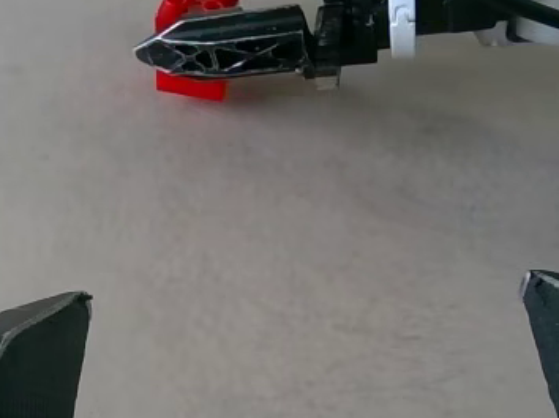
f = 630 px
d(the red cube at (191, 87), the surface at (376, 125)) - 9 cm.
the surface at (356, 190) depth value - 25 cm.
viewer distance to the red cube at (191, 87) - 29 cm.
the surface at (376, 125) distance from lens - 28 cm.
spatial distance the surface at (356, 190) to the surface at (226, 216) - 5 cm.
